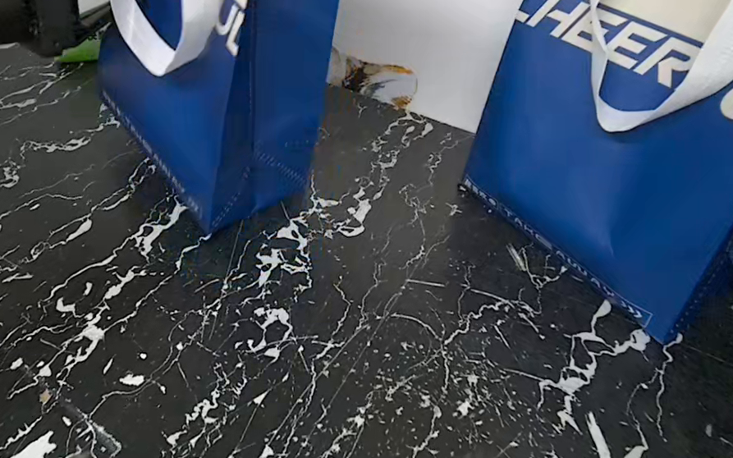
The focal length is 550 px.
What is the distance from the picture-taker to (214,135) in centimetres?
36.4

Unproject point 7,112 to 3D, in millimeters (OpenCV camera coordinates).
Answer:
(-379, -113, 522)

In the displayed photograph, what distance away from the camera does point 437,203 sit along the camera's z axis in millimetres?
506

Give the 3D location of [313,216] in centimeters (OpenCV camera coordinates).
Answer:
(-4.9, -1.1, 47.1)

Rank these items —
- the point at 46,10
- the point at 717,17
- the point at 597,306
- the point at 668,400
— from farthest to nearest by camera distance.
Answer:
the point at 597,306, the point at 668,400, the point at 717,17, the point at 46,10

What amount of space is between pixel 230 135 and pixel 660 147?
0.280 m

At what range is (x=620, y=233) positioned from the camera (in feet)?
1.366

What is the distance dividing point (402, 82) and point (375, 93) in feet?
0.122

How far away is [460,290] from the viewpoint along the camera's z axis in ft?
1.425

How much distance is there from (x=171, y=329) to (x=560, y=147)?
308mm

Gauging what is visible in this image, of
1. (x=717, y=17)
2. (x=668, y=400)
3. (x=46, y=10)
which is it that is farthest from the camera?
(x=668, y=400)

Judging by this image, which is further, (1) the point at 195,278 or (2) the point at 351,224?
(2) the point at 351,224

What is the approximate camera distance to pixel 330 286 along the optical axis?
1.372 feet

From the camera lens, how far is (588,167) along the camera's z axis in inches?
16.60

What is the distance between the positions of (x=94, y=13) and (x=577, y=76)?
14.06 inches

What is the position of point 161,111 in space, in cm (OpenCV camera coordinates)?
(-16.2, -8.6, 40.6)

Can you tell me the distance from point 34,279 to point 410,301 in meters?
0.278

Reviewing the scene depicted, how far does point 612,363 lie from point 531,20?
0.234m

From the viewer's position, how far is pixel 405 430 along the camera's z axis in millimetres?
349

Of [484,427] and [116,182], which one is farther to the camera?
[116,182]

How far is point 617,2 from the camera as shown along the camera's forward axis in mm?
391

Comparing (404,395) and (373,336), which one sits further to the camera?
(373,336)

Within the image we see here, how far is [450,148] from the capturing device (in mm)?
574
